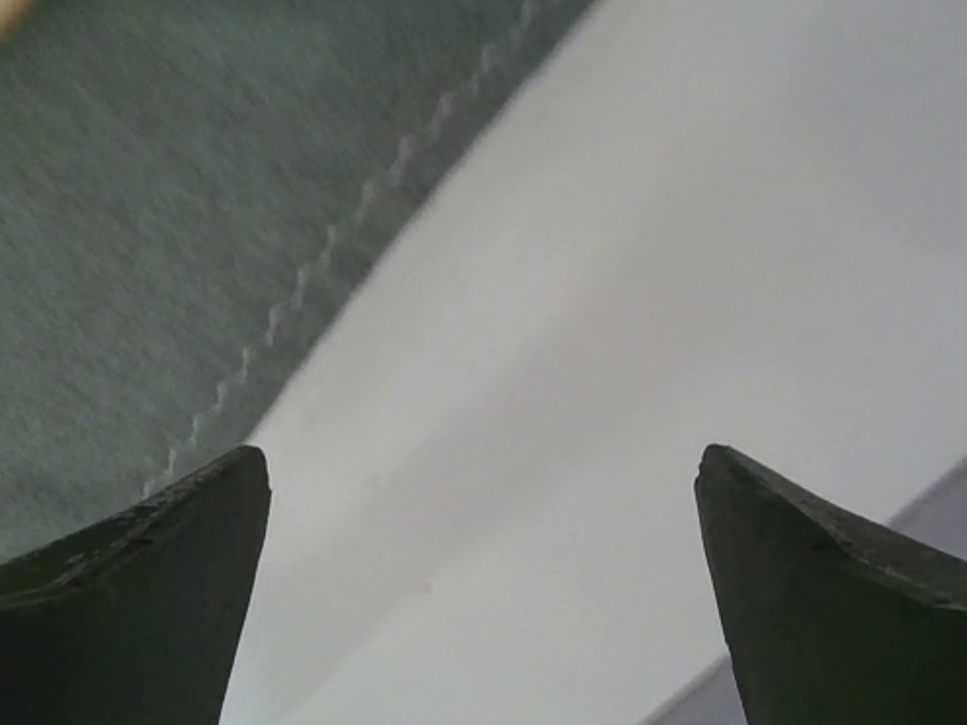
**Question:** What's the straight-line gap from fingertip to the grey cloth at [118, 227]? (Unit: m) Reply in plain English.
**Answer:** The Euclidean distance from the gripper fingertips to the grey cloth is 0.222 meters.

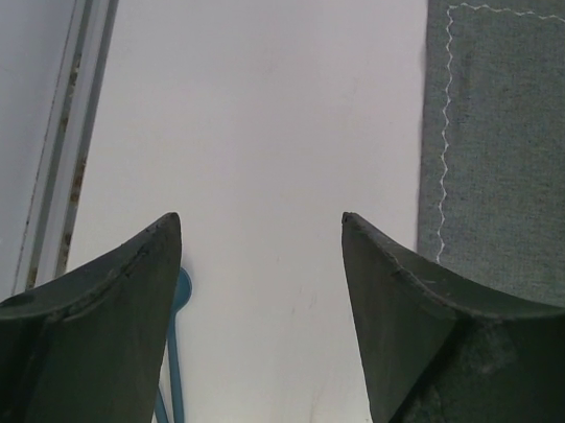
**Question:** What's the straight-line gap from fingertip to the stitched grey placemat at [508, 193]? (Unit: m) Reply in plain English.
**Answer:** The Euclidean distance from the gripper fingertips to the stitched grey placemat is 0.314 meters.

